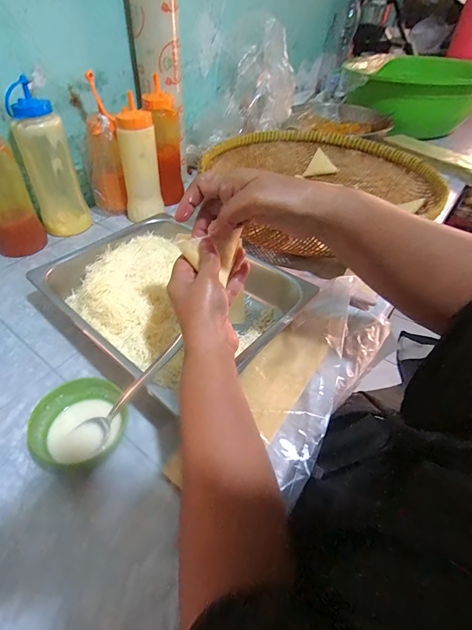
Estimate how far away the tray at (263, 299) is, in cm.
48.1
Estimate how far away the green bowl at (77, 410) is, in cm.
34.7
